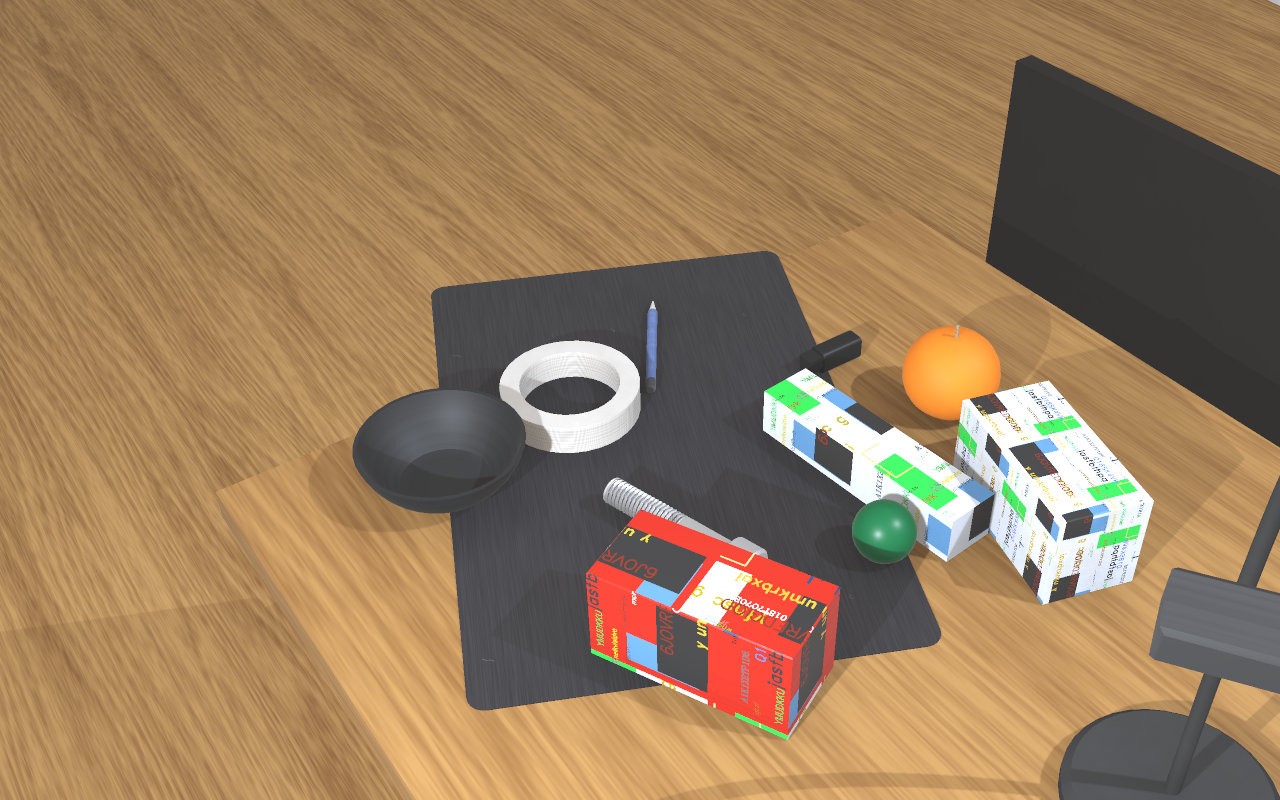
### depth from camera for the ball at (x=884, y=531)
93.1 cm

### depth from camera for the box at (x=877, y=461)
98.1 cm

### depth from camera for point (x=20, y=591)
224.3 cm

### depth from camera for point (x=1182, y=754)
77.0 cm

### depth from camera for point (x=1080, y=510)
89.0 cm

